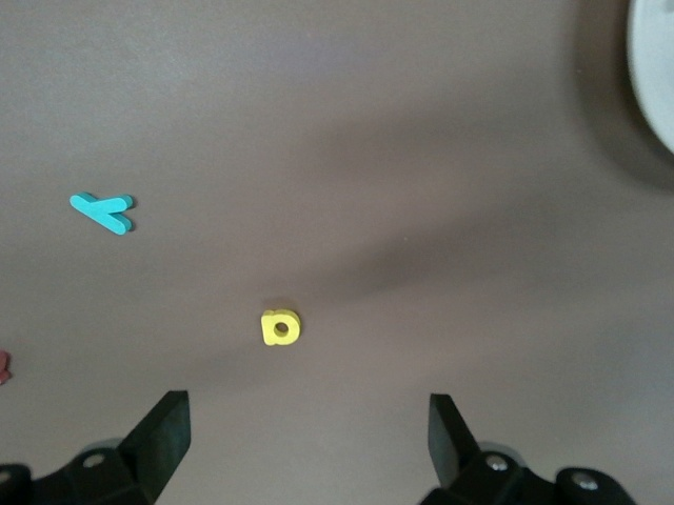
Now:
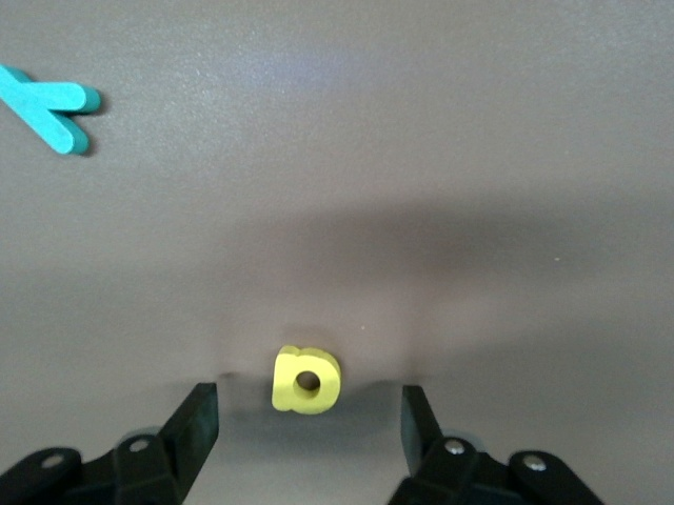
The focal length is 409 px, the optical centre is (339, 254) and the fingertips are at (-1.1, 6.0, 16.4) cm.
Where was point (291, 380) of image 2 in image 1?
[272, 327]
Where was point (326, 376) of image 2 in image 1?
[290, 323]
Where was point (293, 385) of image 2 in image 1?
[273, 330]
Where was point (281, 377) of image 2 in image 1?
[266, 327]
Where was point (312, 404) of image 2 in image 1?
[287, 338]
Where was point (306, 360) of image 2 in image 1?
[279, 316]
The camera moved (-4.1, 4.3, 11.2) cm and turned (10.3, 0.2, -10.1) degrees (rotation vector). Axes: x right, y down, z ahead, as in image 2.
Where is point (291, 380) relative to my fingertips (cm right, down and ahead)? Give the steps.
Same point in image 1: (272, 327)
Lens distortion: small
Without the rotation = (272, 327) rotated by (-10.3, -0.2, 10.1) degrees = (248, 392)
Shift in x = 248 − 291 = -43 px
Pixels from centre = 248 − 339 = -91 px
Depth = (focal length × move right − pixels from centre × move ahead) ÷ shift = (409 × (-4.1) − (-91) × 11.2) ÷ (-43) = (-1676.9 − (-1019.2)) ÷ (-43) = -657.7 ÷ (-43) = 15.3 cm
Right of the camera = (x − centre x) × depth ÷ focal length = (291 − 339) × 15.3 ÷ 409 = -1.8 cm
Down from the camera = (y − centre y) × depth ÷ focal length = (380 − 254) × 15.3 ÷ 409 = 4.7 cm
Offset = (right, down, depth) − fingertips = (-1.8, 4.7, 15.3) − (-1.1, 6.0, 16.4) = (-0.7, -1.3, -1.1) cm
Would closing now pinch that exact spot? maybe
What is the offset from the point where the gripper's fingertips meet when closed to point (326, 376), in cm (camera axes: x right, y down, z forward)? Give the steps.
Same point in image 1: (290, 323)
Lens distortion: small
Without the rotation = (290, 323) rotated by (-10.3, -0.2, 10.1) degrees = (268, 391)
Shift in x = 268 − 326 = -58 px
Pixels from centre = 268 − 339 = -71 px
Depth = (focal length × move right − pixels from centre × move ahead) ÷ shift = (409 × (-4.1) − (-71) × 11.2) ÷ (-58) = (-1676.9 − (-795.2)) ÷ (-58) = -881.7 ÷ (-58) = 15.2 cm
Right of the camera = (x − centre x) × depth ÷ focal length = (326 − 339) × 15.2 ÷ 409 = -0.5 cm
Down from the camera = (y − centre y) × depth ÷ focal length = (376 − 254) × 15.2 ÷ 409 = 4.5 cm
Offset = (right, down, depth) − fingertips = (-0.5, 4.5, 15.2) − (-1.1, 6.0, 16.4) = (0.6, -1.5, -1.2) cm
Would closing now pinch that exact spot? maybe
